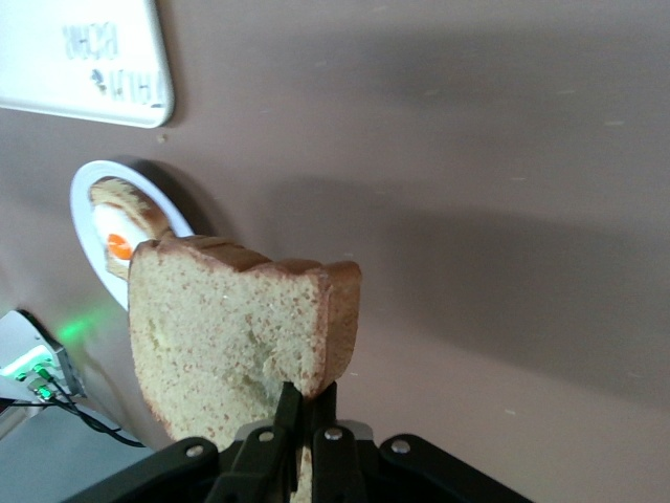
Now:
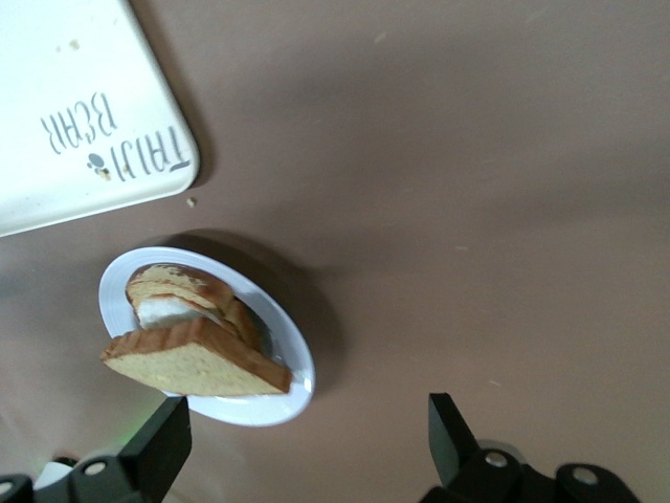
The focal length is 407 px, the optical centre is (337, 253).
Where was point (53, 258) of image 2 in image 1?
[50, 142]
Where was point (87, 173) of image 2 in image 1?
[89, 83]
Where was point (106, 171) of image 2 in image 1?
[103, 87]
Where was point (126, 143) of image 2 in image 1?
[123, 71]
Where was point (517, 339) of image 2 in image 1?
[376, 343]
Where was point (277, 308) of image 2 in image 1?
hidden
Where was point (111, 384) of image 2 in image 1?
[73, 263]
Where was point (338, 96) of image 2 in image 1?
[282, 97]
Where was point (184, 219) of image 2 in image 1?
[153, 149]
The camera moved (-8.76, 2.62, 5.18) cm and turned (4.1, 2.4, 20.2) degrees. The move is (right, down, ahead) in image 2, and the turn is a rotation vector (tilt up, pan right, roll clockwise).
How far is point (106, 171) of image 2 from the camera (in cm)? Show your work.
Same point in image 1: (103, 87)
Lens distortion: small
Without the rotation = (103, 87) rotated by (-4.1, -2.4, -20.2) degrees = (46, 209)
Shift in x = 46 - 106 = -60 px
Pixels from centre = 46 - 337 = -291 px
Depth = (focal length * move right - pixels from centre * move ahead) / shift = (407 * (-8.76) - (-291) * 5.18) / (-60) = (-3565.32 - (-1507.38)) / (-60) = -2057.94 / (-60) = 34.3 cm
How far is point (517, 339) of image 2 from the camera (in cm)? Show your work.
Same point in image 1: (376, 343)
Lens distortion: small
Without the rotation = (376, 343) rotated by (-4.1, -2.4, -20.2) degrees = (394, 357)
Shift in x = 394 - 517 = -123 px
Pixels from centre = 394 - 337 = 57 px
Depth = (focal length * move right - pixels from centre * move ahead) / shift = (407 * (-8.76) - 57 * 5.18) / (-123) = (-3565.32 - 295.26) / (-123) = -3860.58 / (-123) = 31.4 cm
